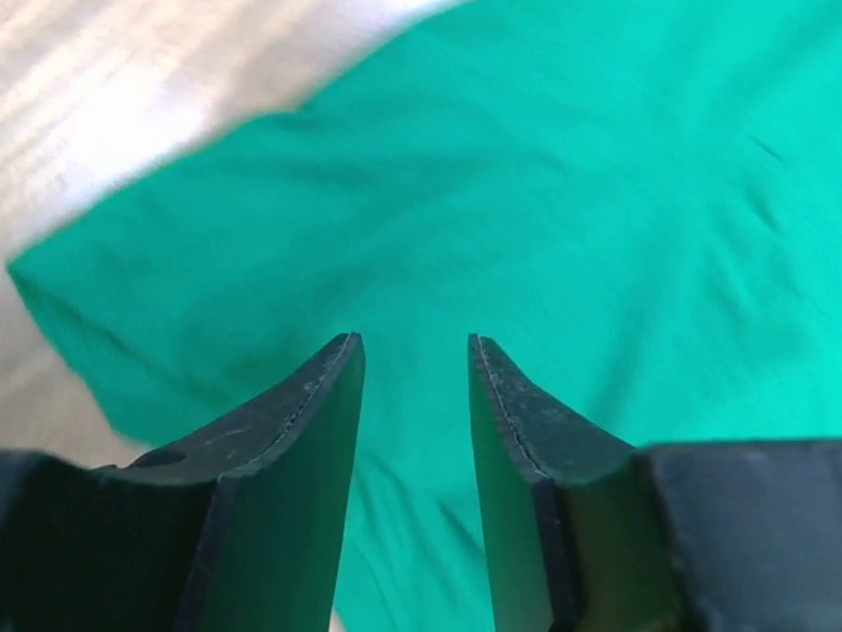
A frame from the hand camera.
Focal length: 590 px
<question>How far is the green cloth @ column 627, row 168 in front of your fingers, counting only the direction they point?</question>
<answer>80 millimeters</answer>
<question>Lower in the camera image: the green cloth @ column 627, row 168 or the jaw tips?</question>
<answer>the jaw tips</answer>
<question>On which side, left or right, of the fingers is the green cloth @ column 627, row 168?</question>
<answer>right</answer>
